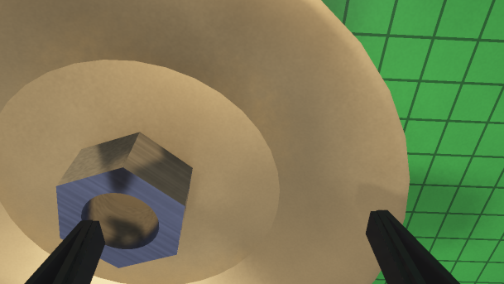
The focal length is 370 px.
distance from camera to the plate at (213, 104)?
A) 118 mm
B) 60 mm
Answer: A
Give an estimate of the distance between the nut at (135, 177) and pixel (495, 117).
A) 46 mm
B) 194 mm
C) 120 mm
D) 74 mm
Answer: C
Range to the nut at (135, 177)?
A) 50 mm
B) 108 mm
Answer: B
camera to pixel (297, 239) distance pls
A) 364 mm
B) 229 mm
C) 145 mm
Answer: C
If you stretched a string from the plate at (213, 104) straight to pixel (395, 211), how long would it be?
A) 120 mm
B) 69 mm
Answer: B
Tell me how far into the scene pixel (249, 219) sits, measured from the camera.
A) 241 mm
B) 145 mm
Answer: B
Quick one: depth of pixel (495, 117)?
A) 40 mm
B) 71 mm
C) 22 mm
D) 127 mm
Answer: D
